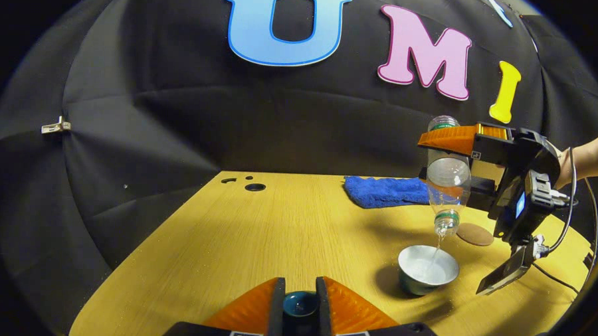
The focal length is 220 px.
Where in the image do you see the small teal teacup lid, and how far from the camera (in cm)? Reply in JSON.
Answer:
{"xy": [299, 306], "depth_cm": 10.3}

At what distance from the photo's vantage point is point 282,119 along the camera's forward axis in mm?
557

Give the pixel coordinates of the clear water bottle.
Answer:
(448, 180)

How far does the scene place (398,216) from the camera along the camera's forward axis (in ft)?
1.329

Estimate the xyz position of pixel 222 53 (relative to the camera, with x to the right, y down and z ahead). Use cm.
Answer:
(-19.1, -34.0, 45.0)

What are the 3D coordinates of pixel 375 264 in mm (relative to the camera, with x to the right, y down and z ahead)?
(107, 150, 254)

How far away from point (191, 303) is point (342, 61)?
61.5 cm

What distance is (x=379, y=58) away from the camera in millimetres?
469

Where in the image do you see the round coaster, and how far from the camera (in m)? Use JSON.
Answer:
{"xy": [473, 234], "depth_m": 0.300}

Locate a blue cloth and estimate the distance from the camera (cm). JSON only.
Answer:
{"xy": [385, 191], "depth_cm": 48.3}

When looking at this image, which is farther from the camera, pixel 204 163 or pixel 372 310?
pixel 204 163

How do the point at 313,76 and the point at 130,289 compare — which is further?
the point at 313,76

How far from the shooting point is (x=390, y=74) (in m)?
0.487

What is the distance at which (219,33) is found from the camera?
16.45 inches

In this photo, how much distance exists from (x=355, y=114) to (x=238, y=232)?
444 millimetres

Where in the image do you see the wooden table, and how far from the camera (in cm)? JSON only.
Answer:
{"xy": [243, 239], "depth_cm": 31.0}

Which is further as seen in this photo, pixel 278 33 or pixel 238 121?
pixel 238 121

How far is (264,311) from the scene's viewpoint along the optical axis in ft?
0.283

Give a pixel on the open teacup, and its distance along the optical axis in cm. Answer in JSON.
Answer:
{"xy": [426, 269], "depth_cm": 19.3}

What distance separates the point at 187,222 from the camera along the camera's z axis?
0.346 m

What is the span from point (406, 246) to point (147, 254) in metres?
0.405

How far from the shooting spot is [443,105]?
1.721 ft

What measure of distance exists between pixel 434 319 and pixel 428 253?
98mm
